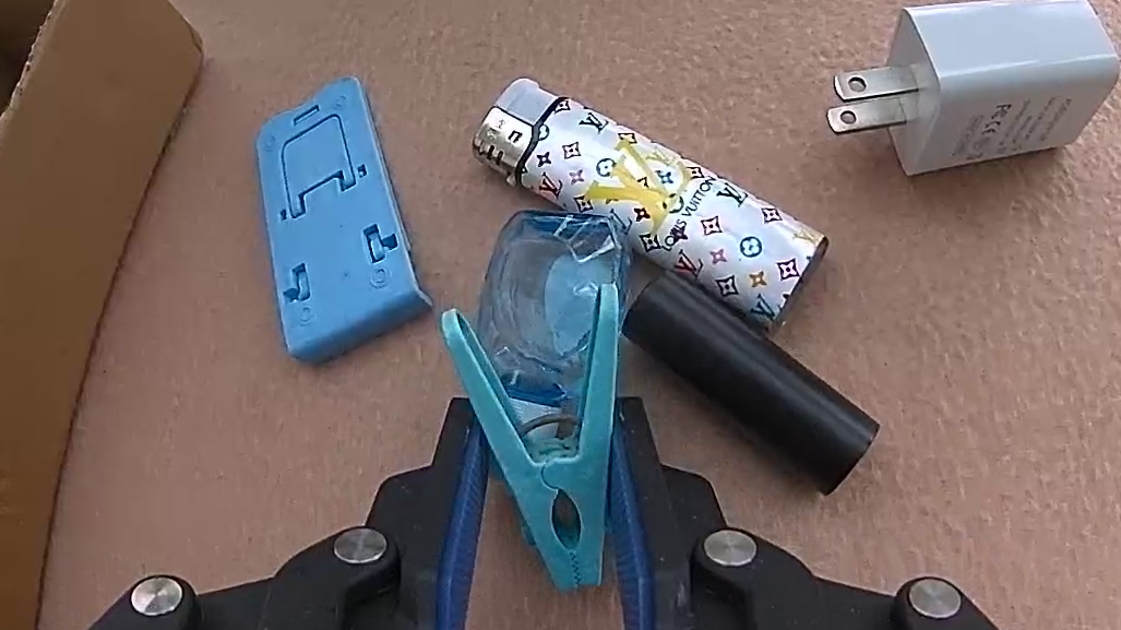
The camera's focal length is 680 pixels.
**Question:** From the camera's view, to catch the black cylinder located at (x=677, y=321) before it topples sideways into the white charger plug, put the support on its right or left side?
**Answer:** right

**Question:** Scanning this photo from bottom to top, which do you reach first, the black cylinder located at (x=677, y=321) or the patterned lighter?
**Answer:** the black cylinder

**Question:** To guard the white charger plug against a sideways collision with the black cylinder located at (x=677, y=321), on which side of the white charger plug should a bumper go, left or right?
**Answer:** left

